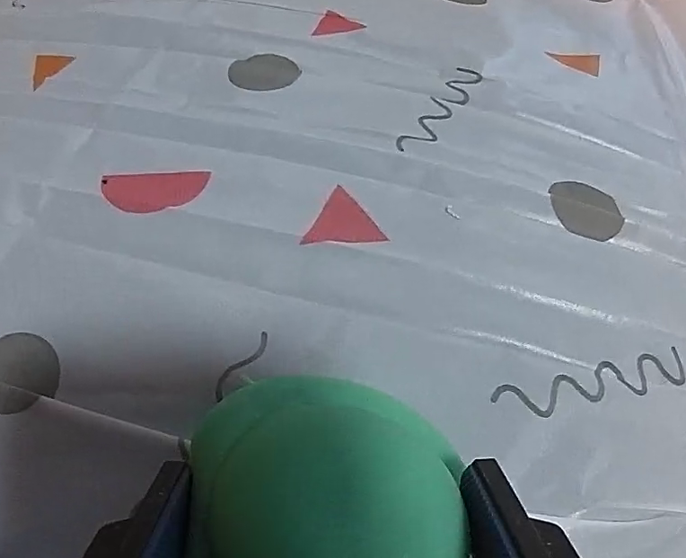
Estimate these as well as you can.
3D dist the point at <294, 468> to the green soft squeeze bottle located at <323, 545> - 1.6 centimeters
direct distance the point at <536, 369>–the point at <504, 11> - 22.4 centimeters
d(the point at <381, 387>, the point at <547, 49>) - 21.2 centimeters
